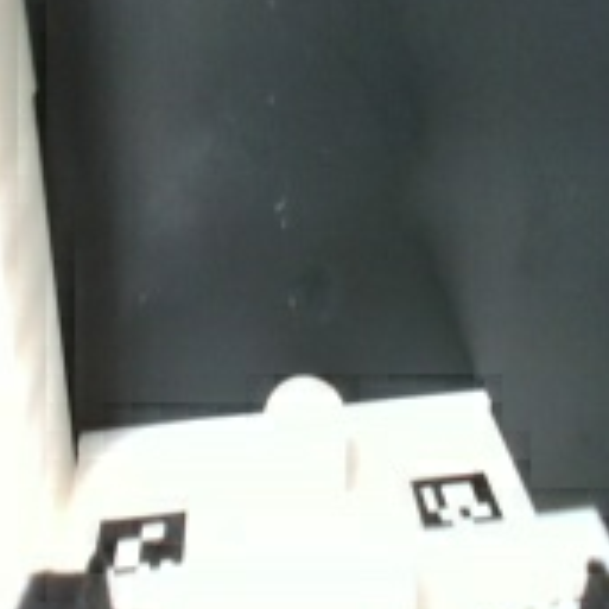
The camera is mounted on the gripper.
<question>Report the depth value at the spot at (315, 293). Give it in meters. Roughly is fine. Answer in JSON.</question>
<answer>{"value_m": 0.15}</answer>
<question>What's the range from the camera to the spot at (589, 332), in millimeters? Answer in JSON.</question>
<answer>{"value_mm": 163}</answer>
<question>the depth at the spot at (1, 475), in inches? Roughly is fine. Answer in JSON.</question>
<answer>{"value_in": 4}</answer>
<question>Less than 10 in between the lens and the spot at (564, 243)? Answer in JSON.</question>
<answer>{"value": true}</answer>
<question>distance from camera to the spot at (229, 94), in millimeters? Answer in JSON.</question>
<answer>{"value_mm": 133}</answer>
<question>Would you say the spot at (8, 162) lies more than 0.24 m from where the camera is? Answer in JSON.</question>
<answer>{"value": false}</answer>
